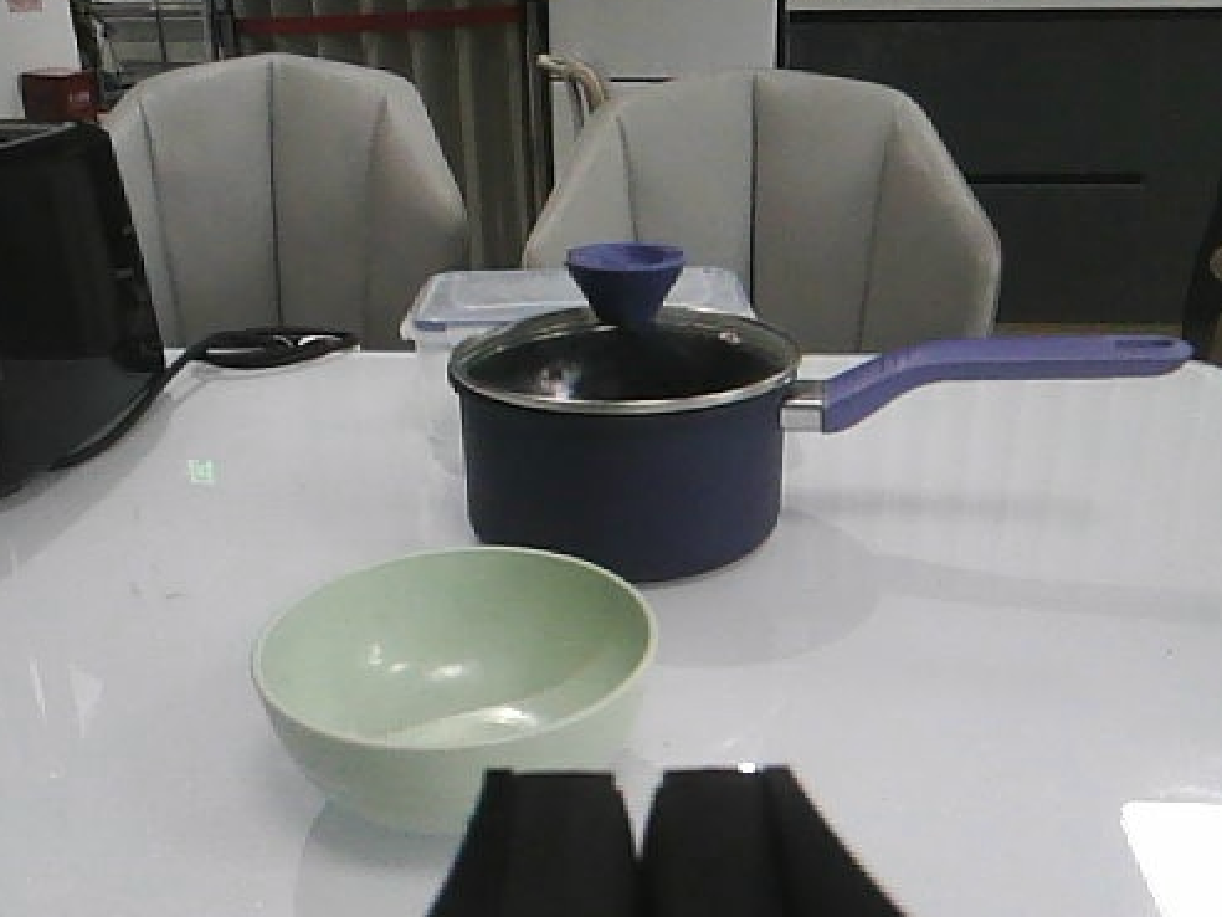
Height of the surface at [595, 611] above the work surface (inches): 2.0
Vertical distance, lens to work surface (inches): 10.7
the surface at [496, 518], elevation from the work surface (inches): 1.3
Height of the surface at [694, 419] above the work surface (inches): 3.7
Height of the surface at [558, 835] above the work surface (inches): 8.1
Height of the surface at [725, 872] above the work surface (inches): 8.0
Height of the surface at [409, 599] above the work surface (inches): 1.8
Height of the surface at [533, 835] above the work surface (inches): 8.1
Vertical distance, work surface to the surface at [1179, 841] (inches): 0.0
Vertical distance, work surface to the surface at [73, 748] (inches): 0.0
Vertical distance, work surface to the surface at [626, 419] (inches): 3.8
